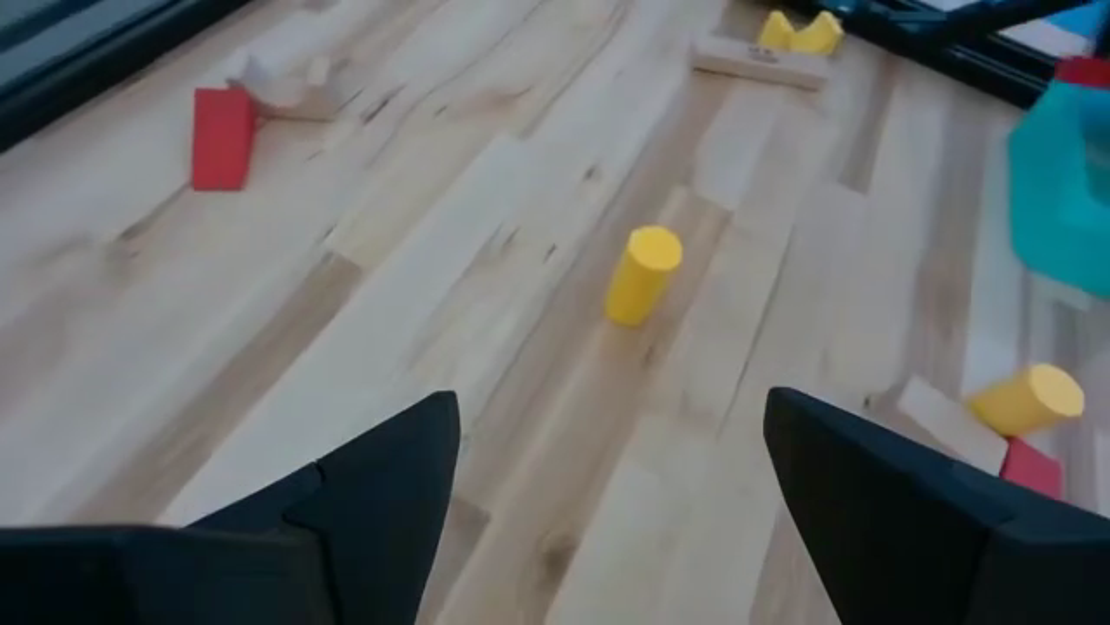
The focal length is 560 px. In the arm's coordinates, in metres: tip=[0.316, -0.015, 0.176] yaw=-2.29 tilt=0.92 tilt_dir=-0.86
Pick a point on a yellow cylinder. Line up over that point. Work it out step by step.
Yellow cylinder: at (649, 263)
Spot straight below the gripper: (509, 564)
Error right in the picture ≈ 0.058 m
Error up in the picture ≈ 0.137 m
Picture right, in the arm's axes = (cos(yaw), sin(yaw)) = (cos(-2.29), sin(-2.29)) = (-0.659, -0.752)
Picture up, in the arm's axes = (-sin(yaw), cos(yaw)) = (0.752, -0.659)
Move = error right × picture right + error up × picture up = 0.058 × (-0.659, -0.752) + 0.137 × (0.752, -0.659) = (0.065, -0.134) m
Goal = tip + move = (0.316, -0.015) + (0.065, -0.134) = (0.381, -0.149) m
Distance to move = √(0.065² + (-0.134)²) = 0.149 m
Lined up to begin with (within 0.02 m)? 0.149 ≥ 0.02, so no
